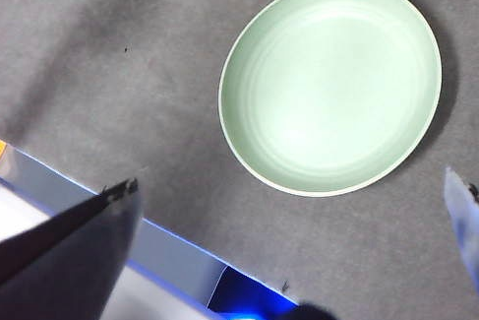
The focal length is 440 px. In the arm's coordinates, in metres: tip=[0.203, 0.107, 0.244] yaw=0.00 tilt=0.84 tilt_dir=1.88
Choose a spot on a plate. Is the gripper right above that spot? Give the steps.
Plate: at (329, 88)
Going straight down, the gripper lands at: (393, 258)
Offset right in the image: about -0.043 m
Offset up in the image: about 0.145 m
Image right, in the arm's axes = (cos(yaw), sin(yaw)) = (cos(0.00), sin(0.00)) = (1.000, 0.000)
Image up, in the arm's axes = (-sin(yaw), cos(yaw)) = (0.000, 1.000)
Move = offset right * image right + offset up * image up = -0.043 * (1.000, 0.000) + 0.145 * (0.000, 1.000) = (-0.043, 0.145) m
New position = tip + move = (0.203, 0.107) + (-0.043, 0.145) = (0.160, 0.252) m
Distance to move = sqrt((-0.043)^2 + 0.145^2) = 0.151 m
Lined up (within 0.02 m)? 0.151 >= 0.02, so no
